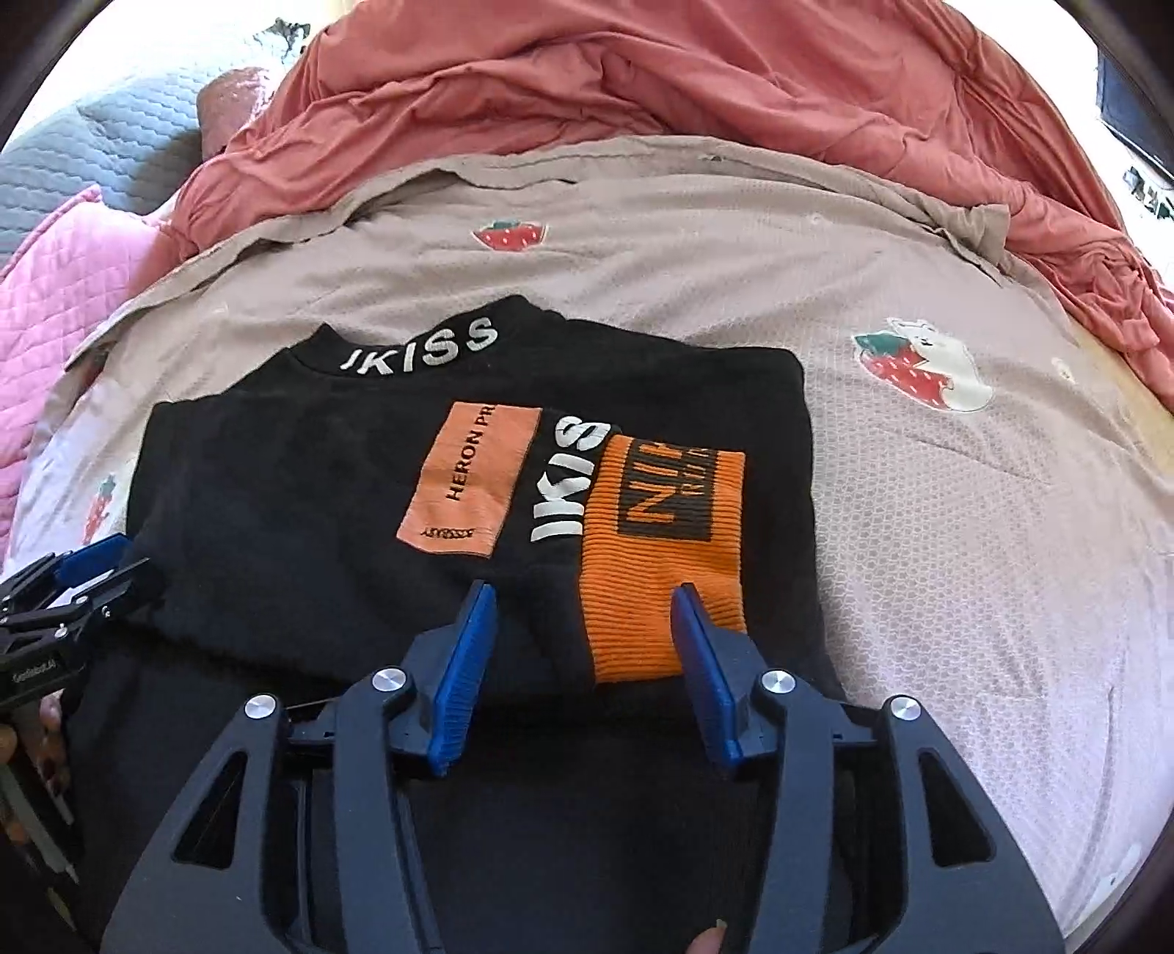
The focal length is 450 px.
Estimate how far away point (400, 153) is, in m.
0.375
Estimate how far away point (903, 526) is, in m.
0.154
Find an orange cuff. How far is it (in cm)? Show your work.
Location: (660, 558)
Edges: (580, 558), (740, 558)
Apparent size = 740 - 580 = 160 px
Real size ~ 5.1 cm
Depth = focal length * real size / apparent size = 450 * 5.1 / 160 = 14.3 cm
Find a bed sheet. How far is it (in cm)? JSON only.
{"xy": [954, 550], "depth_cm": 14.3}
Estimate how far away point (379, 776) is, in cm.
5.2
